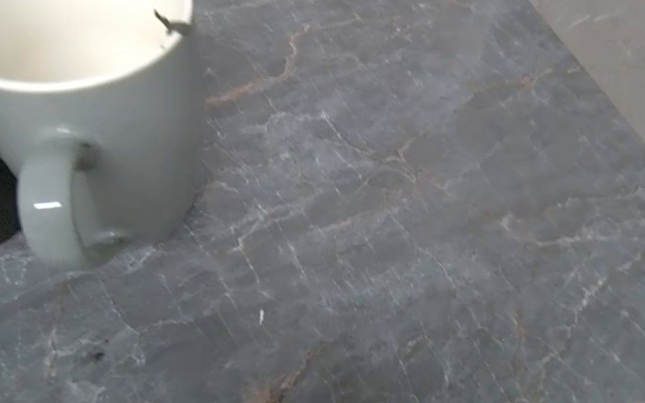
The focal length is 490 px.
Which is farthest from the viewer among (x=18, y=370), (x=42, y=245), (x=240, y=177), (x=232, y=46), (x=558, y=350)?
(x=232, y=46)

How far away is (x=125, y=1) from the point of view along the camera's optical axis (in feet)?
0.66

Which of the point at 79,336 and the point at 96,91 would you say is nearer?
the point at 96,91

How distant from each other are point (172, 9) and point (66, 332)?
131 mm

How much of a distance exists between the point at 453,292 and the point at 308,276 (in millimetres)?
70

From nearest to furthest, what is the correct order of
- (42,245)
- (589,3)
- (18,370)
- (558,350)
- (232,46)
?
(42,245), (18,370), (558,350), (232,46), (589,3)

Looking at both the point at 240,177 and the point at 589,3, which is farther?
the point at 589,3

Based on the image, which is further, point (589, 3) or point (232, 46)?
point (589, 3)

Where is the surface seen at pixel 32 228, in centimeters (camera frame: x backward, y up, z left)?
(-14.1, -0.7, 8.2)

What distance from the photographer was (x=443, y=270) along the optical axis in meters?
0.24

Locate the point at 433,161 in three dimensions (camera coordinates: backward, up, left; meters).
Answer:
(-0.282, 0.021, -0.065)

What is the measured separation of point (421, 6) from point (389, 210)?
197mm

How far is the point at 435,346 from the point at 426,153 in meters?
0.11

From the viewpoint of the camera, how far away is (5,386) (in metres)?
0.19

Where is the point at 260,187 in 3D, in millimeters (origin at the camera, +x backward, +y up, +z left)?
(-261, 7, 33)

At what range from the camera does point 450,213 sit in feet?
0.86

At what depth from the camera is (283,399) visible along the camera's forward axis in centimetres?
19.7

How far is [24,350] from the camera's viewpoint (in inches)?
7.92

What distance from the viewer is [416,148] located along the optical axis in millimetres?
288

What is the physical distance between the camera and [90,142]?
159 mm

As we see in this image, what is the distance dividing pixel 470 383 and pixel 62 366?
0.554 feet

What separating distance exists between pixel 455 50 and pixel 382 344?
22.3 cm

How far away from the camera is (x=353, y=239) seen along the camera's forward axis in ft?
0.81
